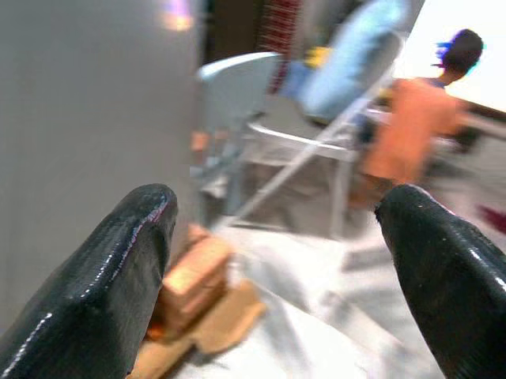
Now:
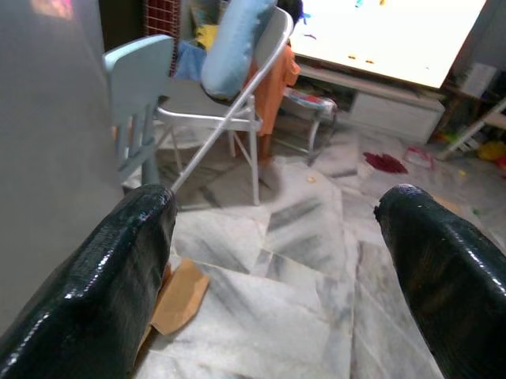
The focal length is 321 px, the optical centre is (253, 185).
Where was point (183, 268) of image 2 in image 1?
[242, 287]
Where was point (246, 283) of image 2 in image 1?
[302, 322]
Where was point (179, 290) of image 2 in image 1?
[231, 309]
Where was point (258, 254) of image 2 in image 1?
[323, 294]
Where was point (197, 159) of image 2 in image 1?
[280, 179]
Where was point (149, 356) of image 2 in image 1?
[185, 370]
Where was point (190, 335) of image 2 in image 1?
[230, 361]
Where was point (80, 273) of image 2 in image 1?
on the gripper
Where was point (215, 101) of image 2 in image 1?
[312, 124]
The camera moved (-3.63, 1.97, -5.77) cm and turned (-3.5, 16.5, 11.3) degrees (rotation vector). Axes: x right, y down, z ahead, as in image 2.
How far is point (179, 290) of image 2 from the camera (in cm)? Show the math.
Same point in image 1: (231, 309)
Lens distortion: small
With the camera's turn undone = (231, 309) rotated by (3.5, -16.5, -11.3) degrees = (160, 304)
Parallax in x = 160 - 179 = -19 px
Pixels from centre = 160 - 253 = -93 px
Depth = (focal length × move right - pixels from centre × move ahead) / parallax = (321 × (-3.63) - (-93) × (-5.77)) / (-19) = (-1165.23 - 536.61) / (-19) = -1701.84 / (-19) = 89.6 cm
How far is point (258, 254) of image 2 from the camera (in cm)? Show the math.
Same point in image 1: (323, 294)
Lens distortion: small
With the camera's turn undone = (323, 294) rotated by (3.5, -16.5, -11.3) degrees = (247, 264)
Parallax in x = 247 - 258 = -11 px
Pixels from centre = 247 - 253 = -6 px
Depth = (focal length × move right - pixels from centre × move ahead) / parallax = (321 × (-3.63) - (-6) × (-5.77)) / (-11) = (-1165.23 - 34.62) / (-11) = -1199.85 / (-11) = 109.1 cm
